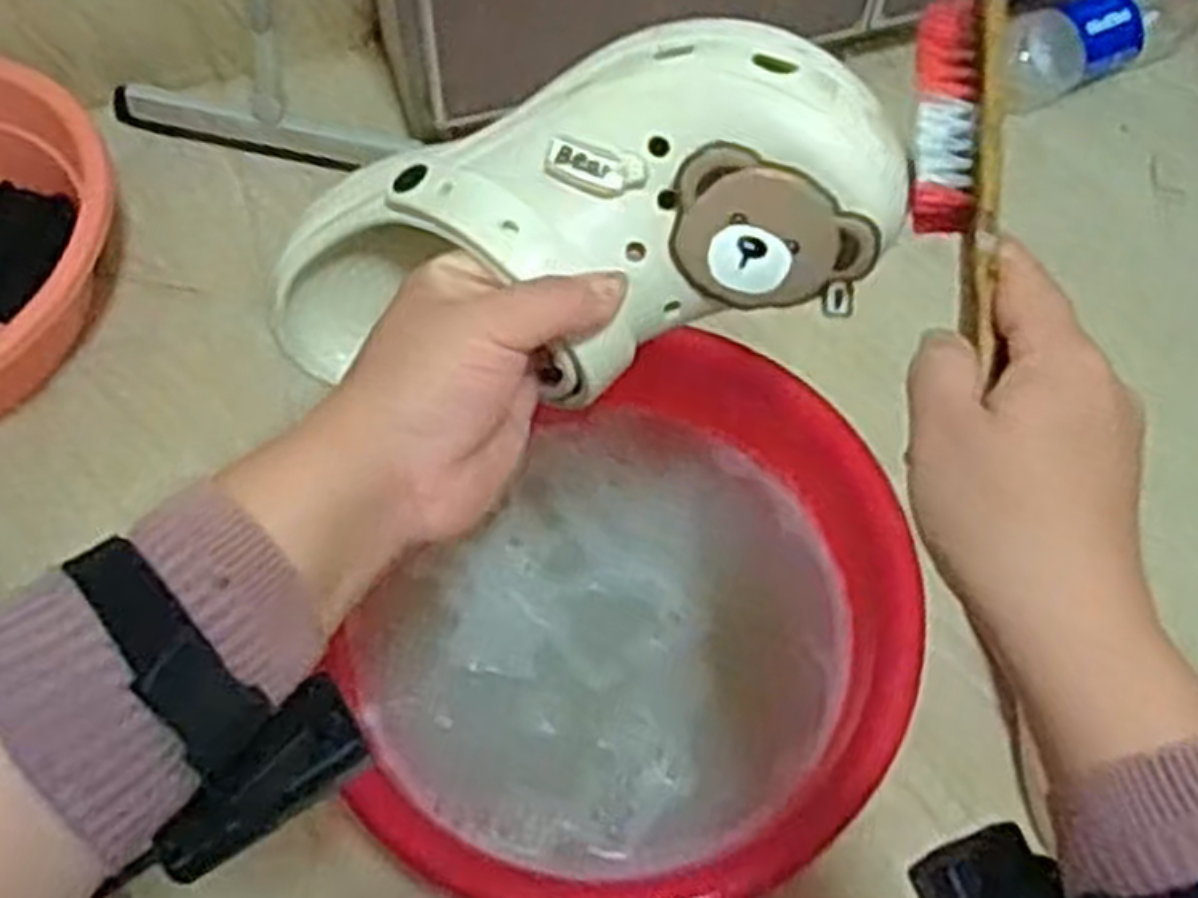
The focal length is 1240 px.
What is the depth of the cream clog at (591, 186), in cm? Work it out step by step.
Edge pixels: (280, 338), (890, 114)
Actual size ≈ 24.9 cm
Apparent size = √((890 - 280)² + (338 - 114)²) = 650 px
Distance = focal length · actual size / apparent size = 1240 · 24.9 / 650 = 47.5 cm
